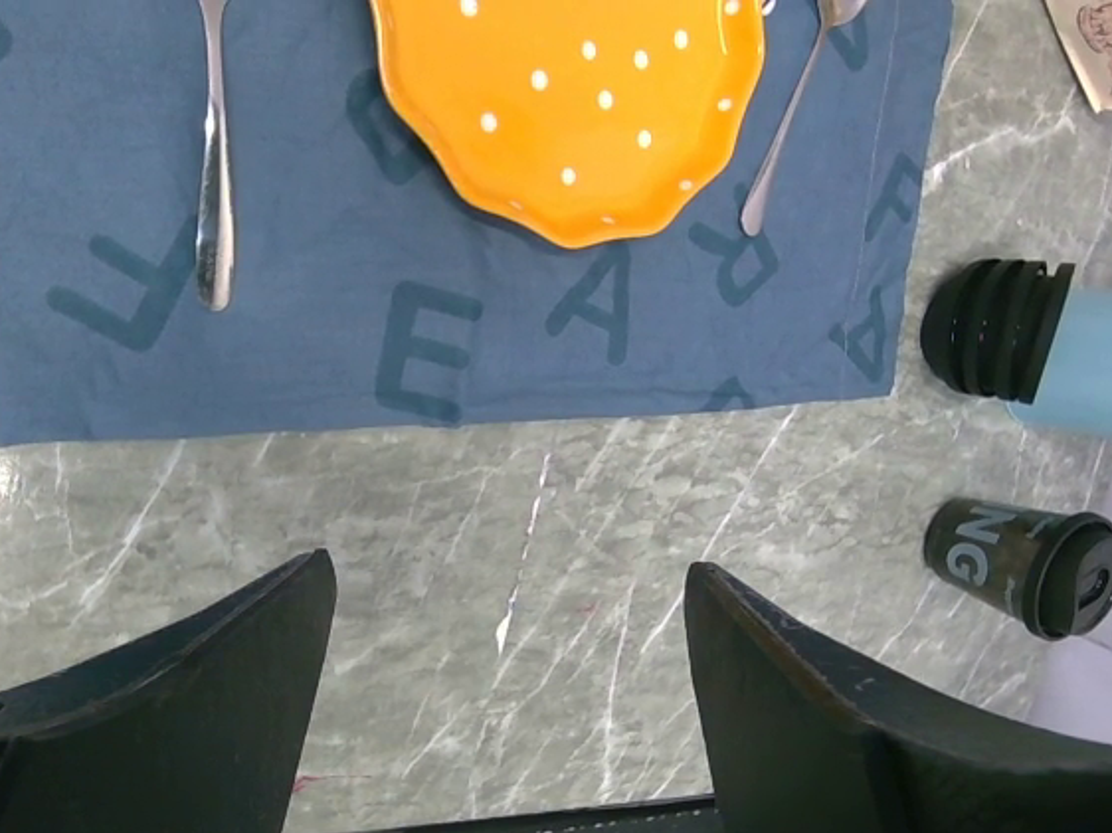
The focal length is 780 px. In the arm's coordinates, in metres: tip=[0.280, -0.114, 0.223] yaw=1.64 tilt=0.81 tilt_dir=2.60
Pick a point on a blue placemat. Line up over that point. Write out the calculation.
Blue placemat: pixel (392, 307)
Where the gripper would land: (271, 414)
Gap right in the picture: about 0.053 m
Gap up in the picture: about 0.043 m
Picture right, in the arm's axes = (cos(yaw), sin(yaw)) = (cos(1.64), sin(1.64)) = (-0.069, 0.998)
Picture up, in the arm's axes = (-sin(yaw), cos(yaw)) = (-0.998, -0.069)
Move = gap right * picture right + gap up * picture up = 0.053 * (-0.069, 0.998) + 0.043 * (-0.998, -0.069) = (-0.047, 0.050) m
Target = tip + move = (0.280, -0.114) + (-0.047, 0.050) = (0.233, -0.064) m
Distance to move = sqrt((-0.047)^2 + 0.050^2) = 0.069 m
Lined up before the move (within 0.02 m)? 0.069 >= 0.02, so no
